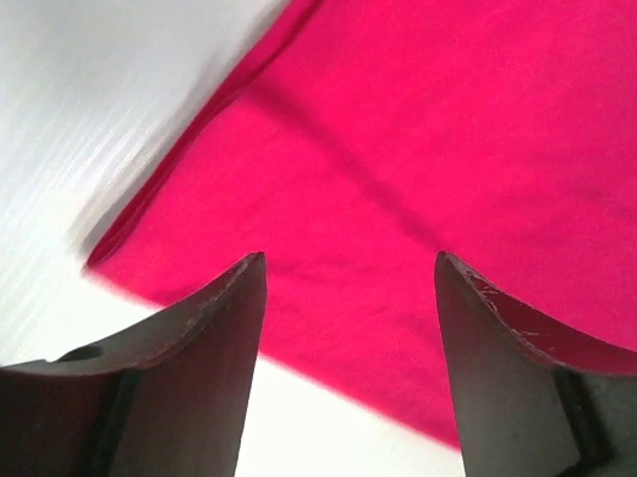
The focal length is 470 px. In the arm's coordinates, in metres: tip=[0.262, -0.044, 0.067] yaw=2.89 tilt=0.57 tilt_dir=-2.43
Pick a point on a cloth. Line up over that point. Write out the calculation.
Cloth: pixel (504, 91)
Where the gripper would land: (300, 194)
Error right in the picture ≈ 0.102 m
Error up in the picture ≈ 0.036 m
Picture right, in the arm's axes = (cos(yaw), sin(yaw)) = (cos(2.89), sin(2.89)) = (-0.969, 0.249)
Picture up, in the arm's axes = (-sin(yaw), cos(yaw)) = (-0.249, -0.969)
Move = error right · picture right + error up · picture up = 0.102 · (-0.969, 0.249) + 0.036 · (-0.249, -0.969) = (-0.108, -0.009) m
New position = tip + move = (0.262, -0.044) + (-0.108, -0.009) = (0.154, -0.053) m
Length of the move = √((-0.108)² + (-0.009)²) = 0.108 m
Already lined up (within 0.02 m)? 0.108 ≥ 0.02, so no
